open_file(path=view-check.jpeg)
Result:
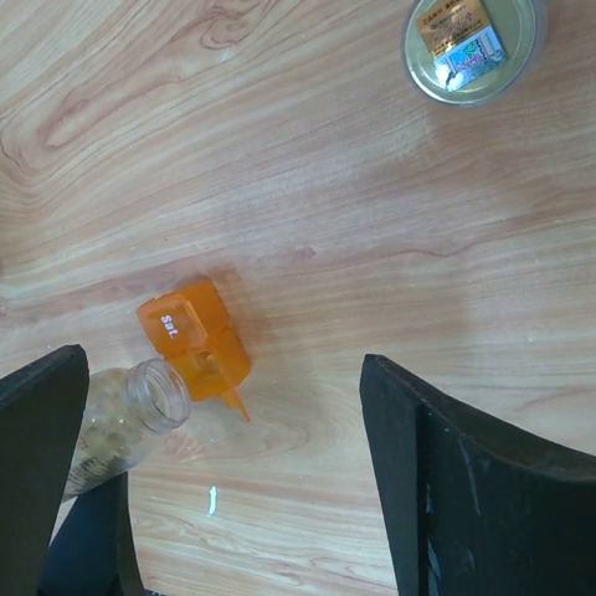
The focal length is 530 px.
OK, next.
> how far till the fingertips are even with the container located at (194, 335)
7.1 cm
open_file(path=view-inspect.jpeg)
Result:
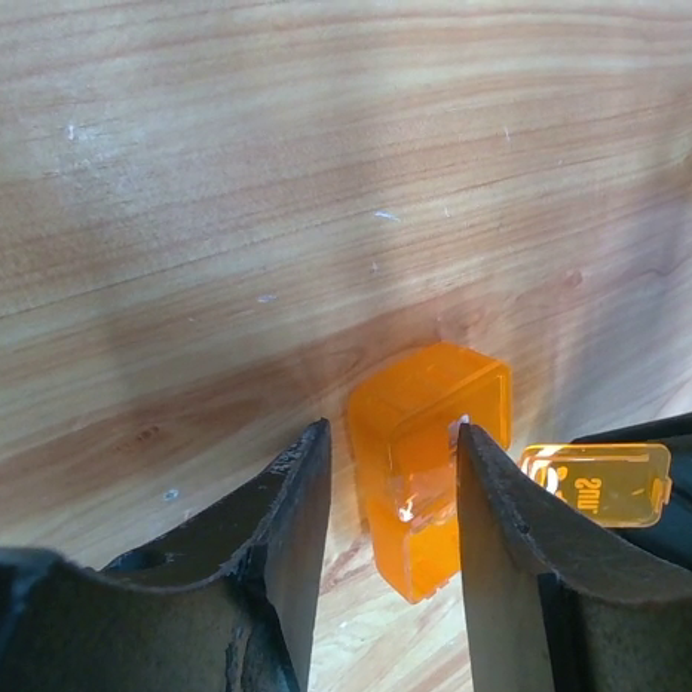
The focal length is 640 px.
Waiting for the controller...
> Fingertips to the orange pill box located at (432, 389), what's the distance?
1.5 cm
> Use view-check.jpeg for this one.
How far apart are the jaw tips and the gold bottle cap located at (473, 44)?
11.8 cm
